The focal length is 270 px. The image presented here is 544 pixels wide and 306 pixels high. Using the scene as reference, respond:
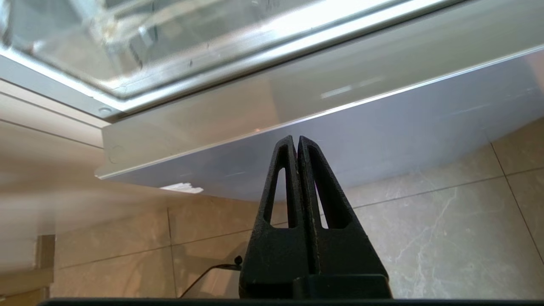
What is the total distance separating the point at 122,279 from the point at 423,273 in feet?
3.770

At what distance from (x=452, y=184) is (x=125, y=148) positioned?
0.966m

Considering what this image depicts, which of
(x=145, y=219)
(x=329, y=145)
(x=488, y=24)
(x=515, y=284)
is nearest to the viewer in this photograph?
(x=488, y=24)

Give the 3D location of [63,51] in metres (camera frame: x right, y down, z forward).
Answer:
(-0.170, -0.083, 0.220)

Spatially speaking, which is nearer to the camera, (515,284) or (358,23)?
(358,23)

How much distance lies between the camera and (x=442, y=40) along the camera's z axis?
230 millimetres

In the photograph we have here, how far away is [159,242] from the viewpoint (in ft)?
3.640

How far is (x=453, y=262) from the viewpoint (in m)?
0.850

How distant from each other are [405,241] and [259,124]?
2.820 feet

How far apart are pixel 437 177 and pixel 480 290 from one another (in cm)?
35.7

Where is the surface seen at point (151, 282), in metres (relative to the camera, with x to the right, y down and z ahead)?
(-0.487, 0.516, 1.091)

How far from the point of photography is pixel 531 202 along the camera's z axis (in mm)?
822

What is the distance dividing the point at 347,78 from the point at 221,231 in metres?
0.921

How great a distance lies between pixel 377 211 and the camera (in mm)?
938

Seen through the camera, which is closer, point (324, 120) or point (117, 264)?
point (324, 120)

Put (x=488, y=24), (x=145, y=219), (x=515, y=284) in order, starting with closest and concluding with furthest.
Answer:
(x=488, y=24) < (x=515, y=284) < (x=145, y=219)

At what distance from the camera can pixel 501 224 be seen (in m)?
0.833

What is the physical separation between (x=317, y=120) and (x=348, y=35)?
0.088 meters

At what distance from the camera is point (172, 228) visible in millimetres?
1101

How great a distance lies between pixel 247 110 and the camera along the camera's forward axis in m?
0.246

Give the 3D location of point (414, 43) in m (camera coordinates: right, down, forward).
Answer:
(0.123, -0.096, 0.235)

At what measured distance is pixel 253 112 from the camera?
241 millimetres

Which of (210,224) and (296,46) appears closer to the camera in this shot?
(296,46)
